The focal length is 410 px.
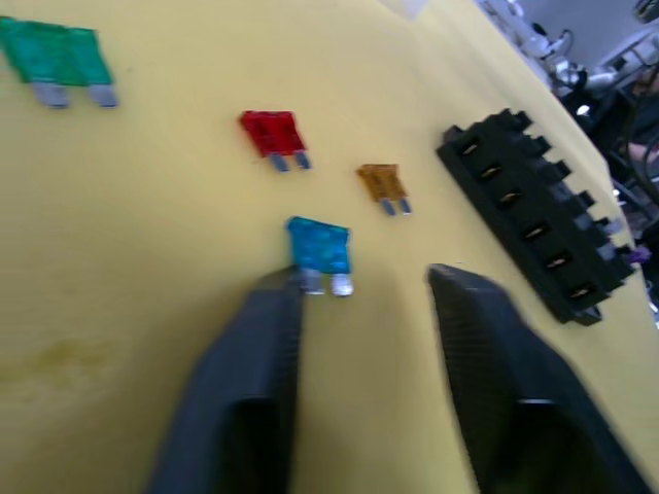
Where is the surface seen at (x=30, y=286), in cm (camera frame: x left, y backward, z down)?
(5.2, -6.9, 0.7)

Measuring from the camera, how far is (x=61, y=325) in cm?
6.9

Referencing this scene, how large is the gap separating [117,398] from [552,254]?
186mm

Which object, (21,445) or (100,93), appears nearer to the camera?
(21,445)

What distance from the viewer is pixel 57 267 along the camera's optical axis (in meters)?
0.073

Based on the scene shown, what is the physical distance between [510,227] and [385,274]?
3.84 inches

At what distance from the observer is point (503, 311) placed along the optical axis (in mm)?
72

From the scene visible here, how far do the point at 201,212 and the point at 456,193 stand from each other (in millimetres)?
135

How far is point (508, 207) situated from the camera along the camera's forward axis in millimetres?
194

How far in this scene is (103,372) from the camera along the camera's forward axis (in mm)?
69

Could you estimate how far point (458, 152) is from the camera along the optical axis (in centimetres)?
20.1

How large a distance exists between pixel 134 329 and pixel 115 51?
7.9cm

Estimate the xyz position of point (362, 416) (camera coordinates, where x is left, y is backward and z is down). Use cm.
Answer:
(-0.7, -8.8, 3.7)

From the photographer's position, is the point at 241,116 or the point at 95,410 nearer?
the point at 95,410

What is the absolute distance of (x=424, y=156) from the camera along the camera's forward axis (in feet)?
0.621

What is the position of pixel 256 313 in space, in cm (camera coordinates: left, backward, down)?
(1.3, -7.0, 1.2)

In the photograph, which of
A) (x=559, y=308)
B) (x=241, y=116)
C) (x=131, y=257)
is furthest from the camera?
(x=559, y=308)

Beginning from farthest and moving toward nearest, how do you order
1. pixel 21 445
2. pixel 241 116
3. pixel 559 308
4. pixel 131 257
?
pixel 559 308 → pixel 241 116 → pixel 131 257 → pixel 21 445

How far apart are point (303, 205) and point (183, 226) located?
37 mm

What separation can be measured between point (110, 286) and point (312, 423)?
4.8 cm

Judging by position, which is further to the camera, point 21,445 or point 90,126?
point 90,126

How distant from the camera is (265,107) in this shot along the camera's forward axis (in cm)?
13.3

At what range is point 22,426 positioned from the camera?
6.1 centimetres
